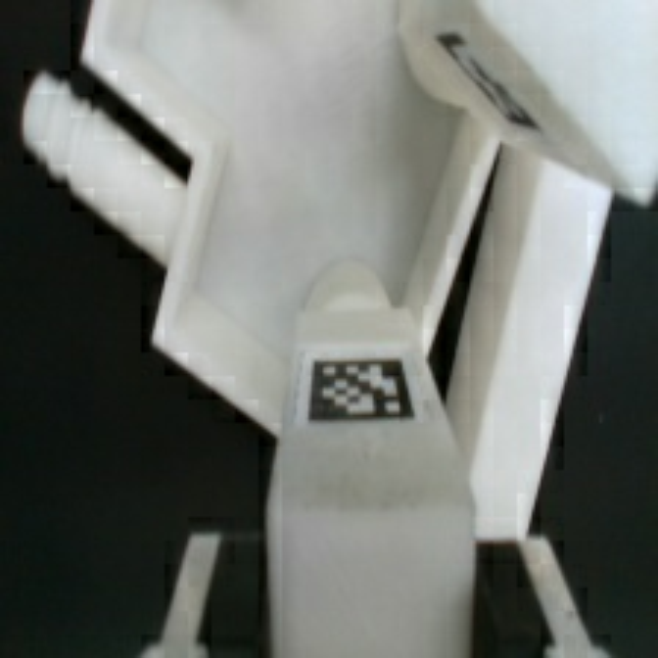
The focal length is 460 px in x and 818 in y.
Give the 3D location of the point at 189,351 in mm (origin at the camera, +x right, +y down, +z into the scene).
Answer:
(-39, 4, 127)

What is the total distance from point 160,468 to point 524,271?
125 millimetres

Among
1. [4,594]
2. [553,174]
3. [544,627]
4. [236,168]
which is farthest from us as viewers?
[4,594]

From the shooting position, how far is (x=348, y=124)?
14.6 cm

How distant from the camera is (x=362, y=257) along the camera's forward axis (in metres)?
0.152

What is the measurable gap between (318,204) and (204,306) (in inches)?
1.62

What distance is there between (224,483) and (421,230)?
0.278 ft

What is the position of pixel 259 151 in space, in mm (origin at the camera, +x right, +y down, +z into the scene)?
(-23, -31, 146)

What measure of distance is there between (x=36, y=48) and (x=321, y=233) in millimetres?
92

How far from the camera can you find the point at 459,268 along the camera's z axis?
0.155m

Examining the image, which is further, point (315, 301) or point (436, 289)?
point (315, 301)

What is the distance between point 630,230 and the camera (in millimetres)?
155

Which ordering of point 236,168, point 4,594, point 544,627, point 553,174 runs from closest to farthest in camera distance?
point 544,627 < point 553,174 < point 236,168 < point 4,594

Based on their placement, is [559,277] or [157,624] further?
[157,624]

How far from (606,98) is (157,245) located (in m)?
0.112

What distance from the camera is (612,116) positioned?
0.062 m

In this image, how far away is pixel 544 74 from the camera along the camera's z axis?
6.1 centimetres

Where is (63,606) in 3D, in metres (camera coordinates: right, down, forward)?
(-0.100, 0.059, 0.172)

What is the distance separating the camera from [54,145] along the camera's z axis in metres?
0.126

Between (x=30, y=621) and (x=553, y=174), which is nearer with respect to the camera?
(x=553, y=174)

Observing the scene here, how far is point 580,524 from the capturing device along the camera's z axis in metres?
0.172

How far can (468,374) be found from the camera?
0.476 ft

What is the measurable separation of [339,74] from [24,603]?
0.157 metres
